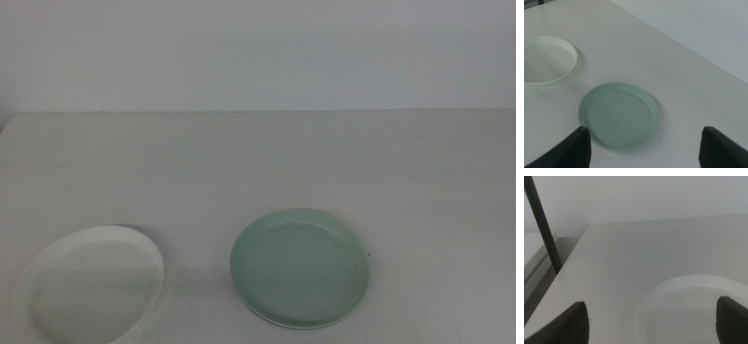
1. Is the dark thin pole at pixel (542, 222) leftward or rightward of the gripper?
Left.
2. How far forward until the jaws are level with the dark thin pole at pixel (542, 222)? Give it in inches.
Around 11.4 inches.
